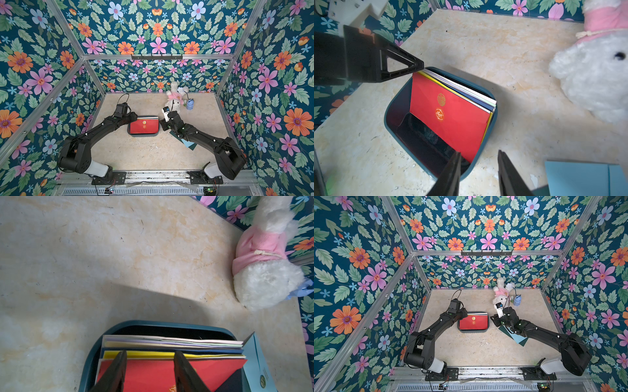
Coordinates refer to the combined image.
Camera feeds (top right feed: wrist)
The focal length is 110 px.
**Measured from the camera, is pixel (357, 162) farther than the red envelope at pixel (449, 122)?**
yes

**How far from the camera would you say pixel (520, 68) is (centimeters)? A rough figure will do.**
roughly 30 centimeters

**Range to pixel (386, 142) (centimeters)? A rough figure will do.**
roughly 29 centimeters

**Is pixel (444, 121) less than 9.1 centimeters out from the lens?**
no

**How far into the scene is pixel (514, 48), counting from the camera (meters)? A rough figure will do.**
roughly 0.33 meters

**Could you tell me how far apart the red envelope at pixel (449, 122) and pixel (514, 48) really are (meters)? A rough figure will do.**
roughly 0.28 meters

